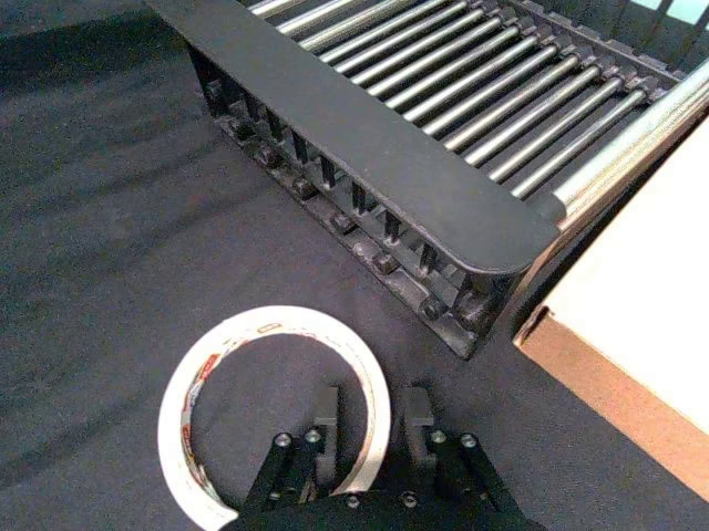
> i need the depth for the spot at (339,218)
Answer in millimeters. Return JSON.
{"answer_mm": 219}
> i need the depth for the spot at (363,103)
Answer in millimeters. Return JSON.
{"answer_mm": 154}
> i need the depth for the spot at (359,267)
Answer in millimeters. Return JSON.
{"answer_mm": 223}
> i need the depth for the spot at (116,74)
Answer in millimeters. Return JSON.
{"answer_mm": 317}
> i need the depth for the spot at (429,214)
Answer in millimeters. Return JSON.
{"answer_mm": 126}
> i need the depth for the spot at (147,505)
Answer in millimeters. Return JSON.
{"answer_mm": 166}
> From where this photo was taken, how far away is the spot at (55,52), in millimeters? Return JSON.
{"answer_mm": 334}
